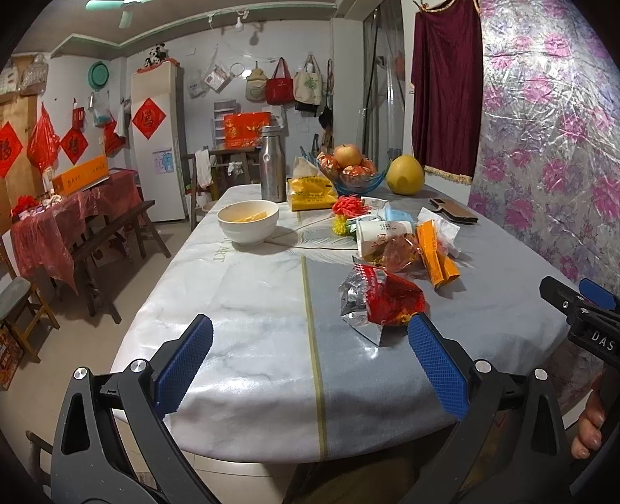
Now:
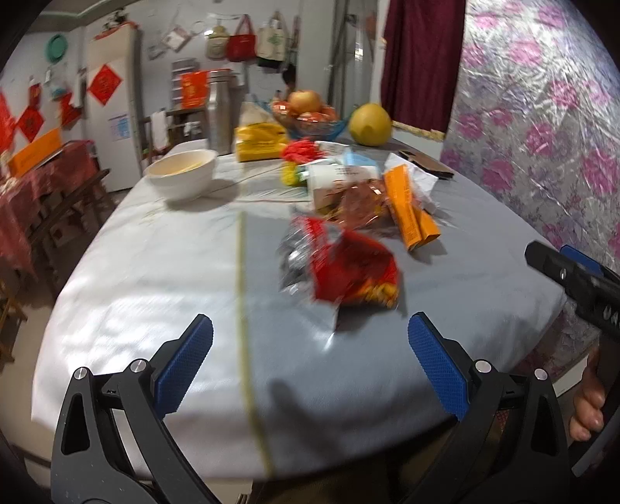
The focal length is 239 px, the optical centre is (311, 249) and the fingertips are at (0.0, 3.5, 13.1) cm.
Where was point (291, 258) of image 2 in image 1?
[349, 293]
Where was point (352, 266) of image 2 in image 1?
[392, 299]
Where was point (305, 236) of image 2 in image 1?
[362, 278]
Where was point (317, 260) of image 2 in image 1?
[370, 295]
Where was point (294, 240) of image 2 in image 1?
[352, 281]
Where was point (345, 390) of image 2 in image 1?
[385, 386]
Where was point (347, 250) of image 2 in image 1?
[388, 288]
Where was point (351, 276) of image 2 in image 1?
[391, 306]
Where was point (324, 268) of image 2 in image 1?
[374, 300]
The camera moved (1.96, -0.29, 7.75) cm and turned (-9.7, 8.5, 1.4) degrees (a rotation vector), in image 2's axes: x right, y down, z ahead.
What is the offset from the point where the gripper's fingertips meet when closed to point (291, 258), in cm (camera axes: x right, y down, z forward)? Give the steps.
In image 1: (349, 293)
Lens distortion: too large to triangulate
Estimated depth ~ 18.6 cm
Right of the camera = (x - centre x) * depth / focal length = (291 - 311) * 18.6 / 239 = -1.6 cm
Down from the camera = (y - centre y) * depth / focal length = (258 - 249) * 18.6 / 239 = 0.7 cm
Offset = (right, down, depth) - fingertips = (-1.6, 0.7, 18.6) - (0.0, 3.5, 13.1) = (-1.6, -2.8, 5.5) cm
Between the fingers? no
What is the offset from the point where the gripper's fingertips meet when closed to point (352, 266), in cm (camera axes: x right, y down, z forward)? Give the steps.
In image 1: (392, 299)
Lens distortion: too large to triangulate
Estimated depth ~ 18.1 cm
Right of the camera = (x - centre x) * depth / focal length = (352 - 311) * 18.1 / 239 = 3.1 cm
Down from the camera = (y - centre y) * depth / focal length = (266 - 249) * 18.1 / 239 = 1.3 cm
Offset = (right, down, depth) - fingertips = (3.1, 1.3, 18.1) - (0.0, 3.5, 13.1) = (3.1, -2.2, 5.0) cm
Between the fingers? no
